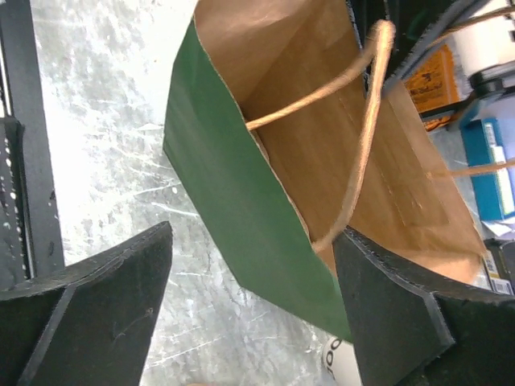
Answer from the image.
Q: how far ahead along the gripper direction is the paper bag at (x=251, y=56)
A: Around 167 mm to go.
